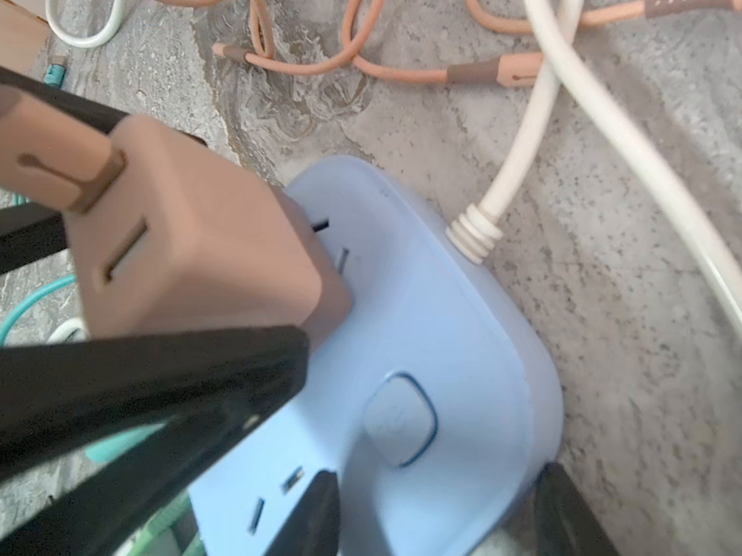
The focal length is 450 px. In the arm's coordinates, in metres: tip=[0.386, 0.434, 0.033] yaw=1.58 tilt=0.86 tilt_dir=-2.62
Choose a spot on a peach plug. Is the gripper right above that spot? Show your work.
Peach plug: pixel (193, 236)
Where the gripper would land: (421, 494)
Gap right in the image ~ -0.013 m
Gap up in the image ~ 0.043 m
Image right, in the arm's axes = (cos(yaw), sin(yaw)) = (cos(1.58), sin(1.58)) = (-0.009, 1.000)
Image up, in the arm's axes = (-sin(yaw), cos(yaw)) = (-1.000, -0.009)
Move = gap right * image right + gap up * image up = -0.013 * (-0.009, 1.000) + 0.043 * (-1.000, -0.009) = (-0.043, -0.013) m
New position = tip + move = (0.386, 0.434) + (-0.043, -0.013) = (0.343, 0.421) m
Distance to move = sqrt((-0.043)**2 + (-0.013)**2) = 0.045 m
Lined up (within 0.02 m)? 0.045 >= 0.02, so no
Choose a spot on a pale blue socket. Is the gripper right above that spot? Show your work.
Pale blue socket: pixel (426, 347)
Where the gripper would land: (421, 494)
Gap right in the image ~ 0.004 m
Gap up in the image ~ 0.028 m
Image right, in the arm's axes = (cos(yaw), sin(yaw)) = (cos(1.58), sin(1.58)) = (-0.009, 1.000)
Image up, in the arm's axes = (-sin(yaw), cos(yaw)) = (-1.000, -0.009)
Move = gap right * image right + gap up * image up = 0.004 * (-0.009, 1.000) + 0.028 * (-1.000, -0.009) = (-0.028, 0.004) m
New position = tip + move = (0.386, 0.434) + (-0.028, 0.004) = (0.358, 0.438) m
Distance to move = sqrt((-0.028)**2 + 0.004**2) = 0.028 m
Lined up (within 0.02 m)? 0.028 >= 0.02, so no
